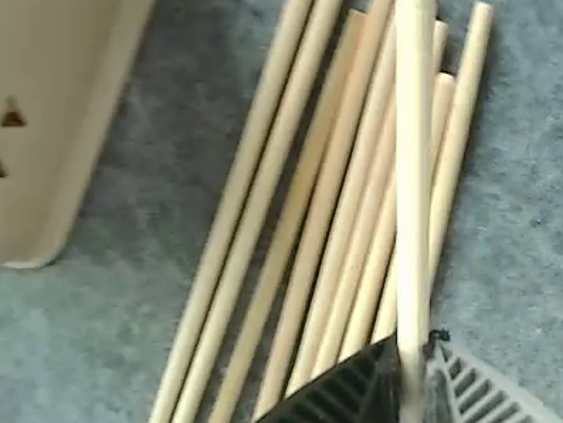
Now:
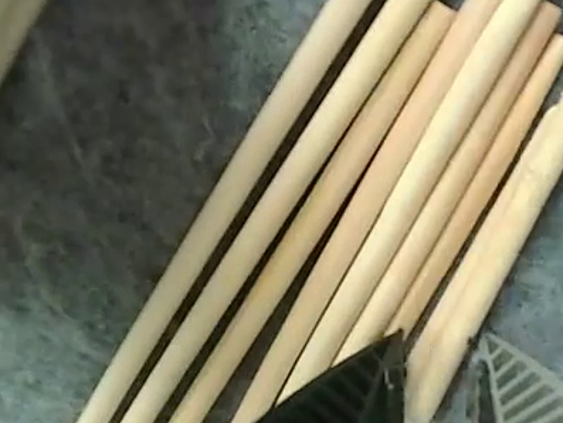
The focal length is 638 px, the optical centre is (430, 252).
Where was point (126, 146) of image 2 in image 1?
[187, 136]
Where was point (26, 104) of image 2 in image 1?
[129, 124]
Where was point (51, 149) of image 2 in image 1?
[146, 148]
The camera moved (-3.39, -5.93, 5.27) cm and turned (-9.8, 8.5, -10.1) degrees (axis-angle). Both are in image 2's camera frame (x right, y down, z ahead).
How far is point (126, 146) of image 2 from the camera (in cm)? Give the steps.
Match in image 1: (187, 136)
Lens distortion: small
Corrected for the turn = (187, 136) rotated by (9.8, -8.5, 10.1) degrees = (92, -50)
Shift in y = -50 - 146 = -196 px
Pixels from centre = -50 - 252 = -302 px
Depth = (focal length * move down - pixels from centre * move ahead) / shift = (638 * (-5.93) - (-302) * 5.27) / (-196) = (-3783.34 - (-1591.54)) / (-196) = -2191.8 / (-196) = 11.2 cm
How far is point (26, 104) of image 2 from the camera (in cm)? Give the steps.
Match in image 1: (129, 124)
Lens distortion: small
Corrected for the turn = (129, 124) rotated by (9.8, -8.5, 10.1) degrees = (23, -81)
Shift in y = -81 - 104 = -185 px
Pixels from centre = -81 - 252 = -333 px
Depth = (focal length * move down - pixels from centre * move ahead) / shift = (638 * (-5.93) - (-333) * 5.27) / (-185) = (-3783.34 - (-1754.91)) / (-185) = -2028.43 / (-185) = 11.0 cm
